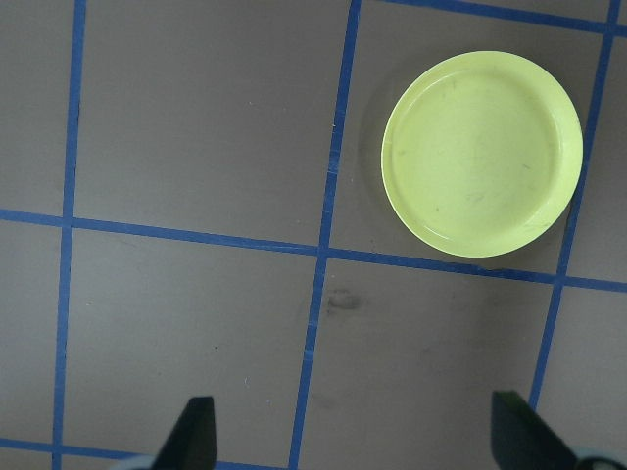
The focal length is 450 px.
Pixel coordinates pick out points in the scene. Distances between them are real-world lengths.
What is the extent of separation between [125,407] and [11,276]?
0.568 ft

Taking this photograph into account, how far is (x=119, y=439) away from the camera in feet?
1.548

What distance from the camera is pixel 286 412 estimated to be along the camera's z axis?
1.548ft

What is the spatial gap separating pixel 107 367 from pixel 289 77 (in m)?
0.339

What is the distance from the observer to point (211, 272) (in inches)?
17.55

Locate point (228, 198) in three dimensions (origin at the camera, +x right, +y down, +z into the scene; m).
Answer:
(-0.085, -0.035, 0.435)

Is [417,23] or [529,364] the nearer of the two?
[417,23]

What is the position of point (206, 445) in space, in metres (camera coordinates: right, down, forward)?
(-0.033, 0.062, 0.133)

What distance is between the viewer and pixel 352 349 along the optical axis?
1.517ft

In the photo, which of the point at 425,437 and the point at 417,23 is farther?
the point at 425,437

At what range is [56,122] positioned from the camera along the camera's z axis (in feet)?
1.376

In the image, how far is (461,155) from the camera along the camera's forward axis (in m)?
0.430

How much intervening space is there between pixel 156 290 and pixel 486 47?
39.0 cm

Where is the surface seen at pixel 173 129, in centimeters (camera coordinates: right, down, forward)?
(-13.4, -9.8, 42.3)

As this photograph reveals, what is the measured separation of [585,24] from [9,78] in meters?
0.532

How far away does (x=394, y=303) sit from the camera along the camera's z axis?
0.456m

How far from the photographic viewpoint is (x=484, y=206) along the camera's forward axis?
1.436 feet

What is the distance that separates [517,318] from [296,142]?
0.285m

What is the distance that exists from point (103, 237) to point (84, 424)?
20.0 centimetres

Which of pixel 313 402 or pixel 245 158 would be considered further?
pixel 313 402

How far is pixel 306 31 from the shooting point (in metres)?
0.412
